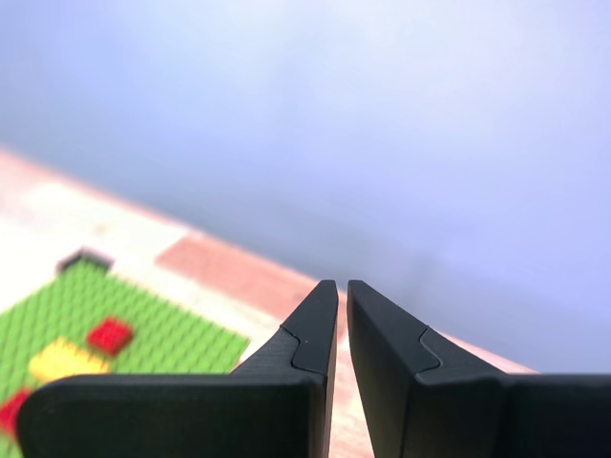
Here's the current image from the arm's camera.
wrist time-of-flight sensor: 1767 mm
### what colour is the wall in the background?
it's a pale bluish grey.

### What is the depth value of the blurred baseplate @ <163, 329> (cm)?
43.6 cm

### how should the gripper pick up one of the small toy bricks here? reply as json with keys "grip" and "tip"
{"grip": "pinch it gently by two opposite sides", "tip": "pull straight up in case it's pressed onto the studs"}

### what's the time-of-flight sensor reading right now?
1767 mm

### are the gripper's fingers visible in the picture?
yes, they are

